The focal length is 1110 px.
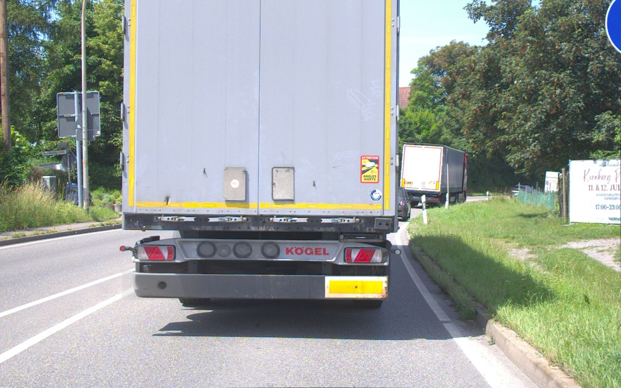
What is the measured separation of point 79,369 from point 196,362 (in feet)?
3.30

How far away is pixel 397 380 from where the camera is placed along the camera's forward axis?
8456 mm

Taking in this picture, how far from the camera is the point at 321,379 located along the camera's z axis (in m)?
8.34

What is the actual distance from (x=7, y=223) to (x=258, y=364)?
19047 mm

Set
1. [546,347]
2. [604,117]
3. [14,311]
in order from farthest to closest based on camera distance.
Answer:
[604,117], [14,311], [546,347]

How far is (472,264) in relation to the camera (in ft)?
55.5

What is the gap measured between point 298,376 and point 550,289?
4.63 m

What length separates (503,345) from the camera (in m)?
10.1

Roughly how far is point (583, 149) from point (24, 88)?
18688 mm

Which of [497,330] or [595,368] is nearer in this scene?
[595,368]

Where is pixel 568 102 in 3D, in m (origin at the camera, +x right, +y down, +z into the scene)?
(7.98, -2.66, 33.96)

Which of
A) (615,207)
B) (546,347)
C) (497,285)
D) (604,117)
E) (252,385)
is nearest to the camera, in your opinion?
(252,385)

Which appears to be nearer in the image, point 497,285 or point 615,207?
point 497,285

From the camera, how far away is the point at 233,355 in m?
9.67

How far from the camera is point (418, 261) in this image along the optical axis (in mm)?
21176

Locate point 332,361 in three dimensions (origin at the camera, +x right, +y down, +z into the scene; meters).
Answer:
(0.21, 1.43, 9.35)

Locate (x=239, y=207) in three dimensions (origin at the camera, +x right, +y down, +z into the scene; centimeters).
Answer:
(-62, 15, 1004)

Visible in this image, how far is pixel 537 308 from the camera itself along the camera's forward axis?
1125 cm

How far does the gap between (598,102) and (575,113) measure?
1051mm

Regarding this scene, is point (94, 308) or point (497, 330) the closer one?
point (497, 330)

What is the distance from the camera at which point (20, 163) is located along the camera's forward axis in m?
32.3

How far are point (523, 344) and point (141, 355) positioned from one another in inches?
128

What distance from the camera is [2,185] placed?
30962 millimetres
